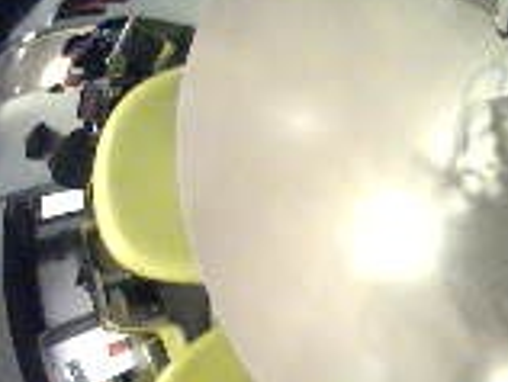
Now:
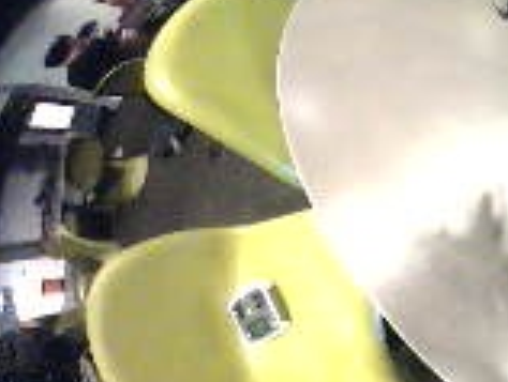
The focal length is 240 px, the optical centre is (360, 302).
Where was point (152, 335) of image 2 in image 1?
out of view
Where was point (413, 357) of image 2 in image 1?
hidden
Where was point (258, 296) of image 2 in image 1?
hidden
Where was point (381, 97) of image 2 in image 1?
[278, 314]
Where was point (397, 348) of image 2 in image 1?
hidden
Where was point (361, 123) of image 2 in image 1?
[274, 344]
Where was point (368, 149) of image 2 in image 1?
[289, 373]
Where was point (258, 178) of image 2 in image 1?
hidden
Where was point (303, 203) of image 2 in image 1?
hidden
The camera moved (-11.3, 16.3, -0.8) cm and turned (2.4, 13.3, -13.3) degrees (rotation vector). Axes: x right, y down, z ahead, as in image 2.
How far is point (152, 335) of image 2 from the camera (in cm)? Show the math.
In image 1: out of view, so can't triangulate
Depth by eye ≈ 44.5 cm
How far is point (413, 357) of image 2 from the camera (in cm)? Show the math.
In image 1: hidden, so can't triangulate
Depth by eye ≈ 96.7 cm
